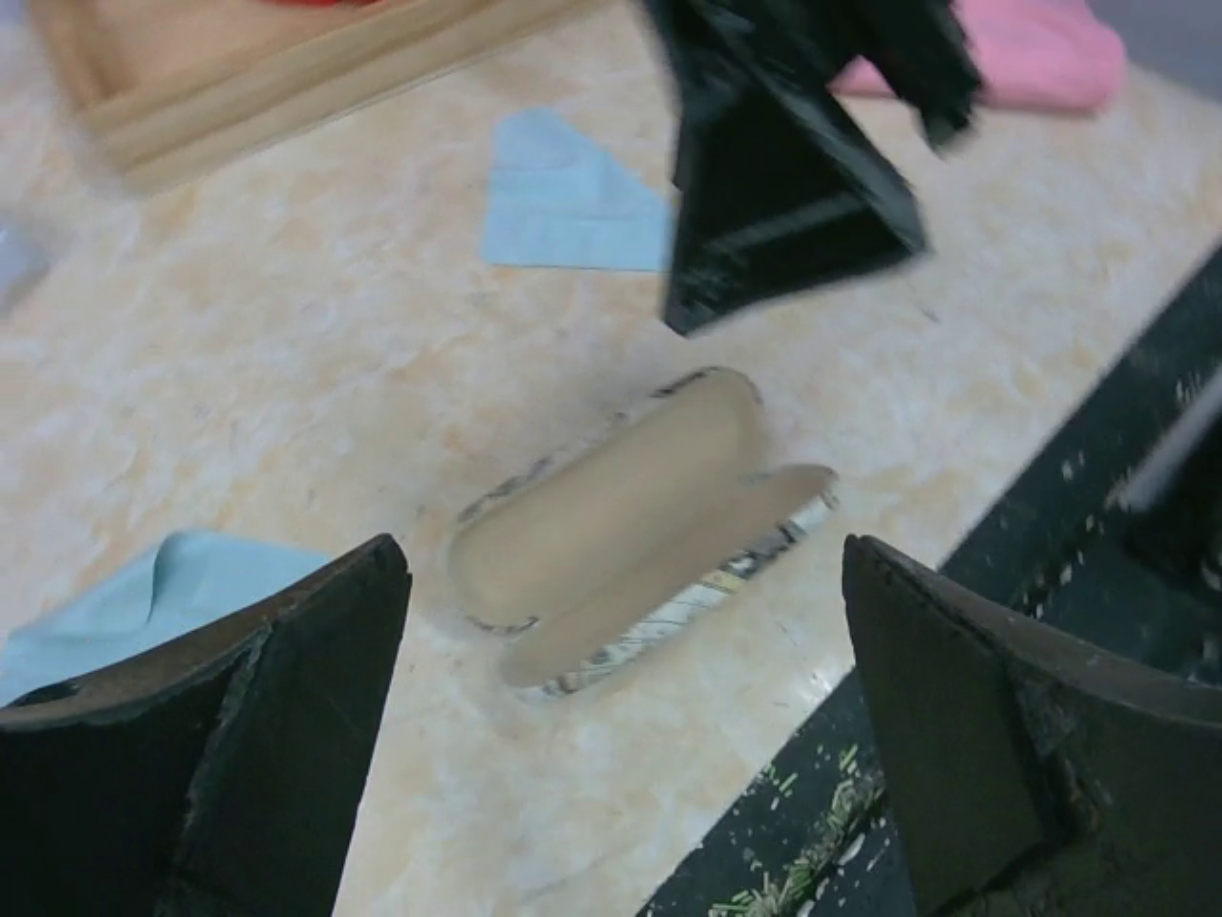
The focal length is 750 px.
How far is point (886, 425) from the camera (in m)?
0.375
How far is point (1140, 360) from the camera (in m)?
0.396
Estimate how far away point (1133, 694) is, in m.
0.073
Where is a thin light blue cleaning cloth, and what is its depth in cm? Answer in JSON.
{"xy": [566, 209], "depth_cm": 44.0}
